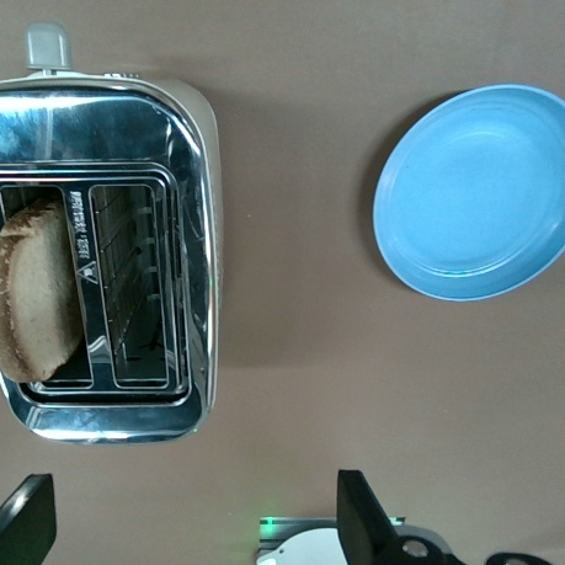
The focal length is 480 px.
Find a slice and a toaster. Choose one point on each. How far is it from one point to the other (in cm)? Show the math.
Slice: pixel (26, 289), depth ~ 26.7 cm
Toaster: pixel (120, 147), depth ~ 25.8 cm
Difference across the image ~ 9.5 cm
Depth difference = 26.7 - 25.8 = 0.9 cm
Straight-line distance = sqrt(difference across the image**2 + depth difference**2) = sqrt(9.5**2 + 0.9**2) = 9.5 cm
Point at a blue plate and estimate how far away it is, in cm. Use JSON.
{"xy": [486, 190], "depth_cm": 44.5}
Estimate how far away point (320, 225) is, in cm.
46.7
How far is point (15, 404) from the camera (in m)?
0.335
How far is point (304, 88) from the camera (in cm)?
41.4
